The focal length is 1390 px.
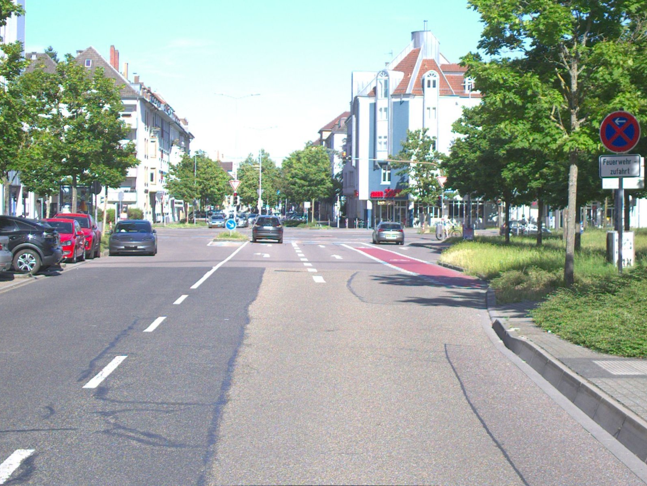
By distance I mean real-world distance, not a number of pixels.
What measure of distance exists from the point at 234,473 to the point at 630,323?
7982 mm

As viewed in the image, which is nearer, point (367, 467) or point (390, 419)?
point (367, 467)

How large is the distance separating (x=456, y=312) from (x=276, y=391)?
11235 mm

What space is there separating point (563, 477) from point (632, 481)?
1.43 ft

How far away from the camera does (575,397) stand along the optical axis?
12.4m

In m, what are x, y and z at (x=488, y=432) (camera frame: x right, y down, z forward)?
(1.20, 1.36, 10.05)

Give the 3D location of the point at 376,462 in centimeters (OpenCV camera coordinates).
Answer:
(32, 134, 853)

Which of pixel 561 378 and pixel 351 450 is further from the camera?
pixel 561 378

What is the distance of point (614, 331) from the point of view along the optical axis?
15.0 metres

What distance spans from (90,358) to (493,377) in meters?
4.19

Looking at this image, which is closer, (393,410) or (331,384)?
(393,410)

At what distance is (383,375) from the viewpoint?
13.4 metres

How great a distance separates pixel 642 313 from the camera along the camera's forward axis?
1551 cm

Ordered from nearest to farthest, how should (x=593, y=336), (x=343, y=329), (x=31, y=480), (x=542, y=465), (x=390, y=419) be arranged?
(x=31, y=480) → (x=542, y=465) → (x=390, y=419) → (x=593, y=336) → (x=343, y=329)

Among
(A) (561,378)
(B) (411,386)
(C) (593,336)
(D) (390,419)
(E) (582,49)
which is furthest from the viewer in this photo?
(E) (582,49)

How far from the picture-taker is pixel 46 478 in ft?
26.0

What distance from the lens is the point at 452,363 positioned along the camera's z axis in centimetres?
1473

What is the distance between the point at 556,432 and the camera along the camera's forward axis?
10.3 meters

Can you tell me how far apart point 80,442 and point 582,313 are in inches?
371

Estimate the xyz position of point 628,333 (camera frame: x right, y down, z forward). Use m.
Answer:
(3.21, 0.94, 14.62)

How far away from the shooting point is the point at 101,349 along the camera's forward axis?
1525 cm

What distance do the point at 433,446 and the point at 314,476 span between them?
1.41m

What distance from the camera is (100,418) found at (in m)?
10.2
